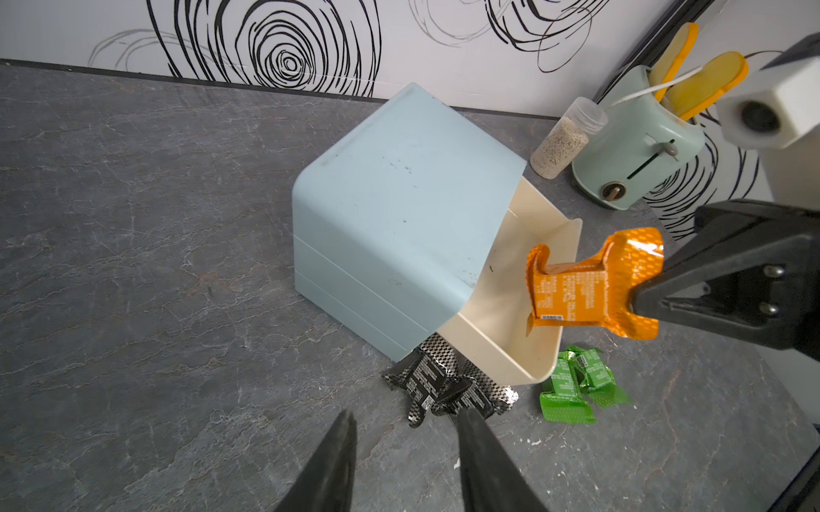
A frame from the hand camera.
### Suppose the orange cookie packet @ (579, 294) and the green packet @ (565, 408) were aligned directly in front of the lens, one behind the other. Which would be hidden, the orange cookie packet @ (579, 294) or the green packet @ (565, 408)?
The green packet

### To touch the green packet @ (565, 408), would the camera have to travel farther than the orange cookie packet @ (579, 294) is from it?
Yes

